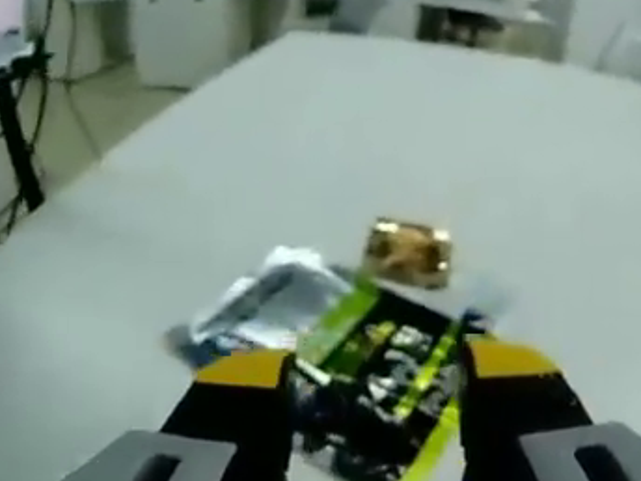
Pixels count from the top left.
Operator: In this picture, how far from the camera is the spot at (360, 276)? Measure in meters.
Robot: 0.265
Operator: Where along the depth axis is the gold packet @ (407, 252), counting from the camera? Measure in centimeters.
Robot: 28.7
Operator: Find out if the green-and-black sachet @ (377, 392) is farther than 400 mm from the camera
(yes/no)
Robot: No
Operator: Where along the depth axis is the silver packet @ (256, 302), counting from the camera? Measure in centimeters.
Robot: 24.9
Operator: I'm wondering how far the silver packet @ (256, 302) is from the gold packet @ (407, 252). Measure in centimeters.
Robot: 11.5
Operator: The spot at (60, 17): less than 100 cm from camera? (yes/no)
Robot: No
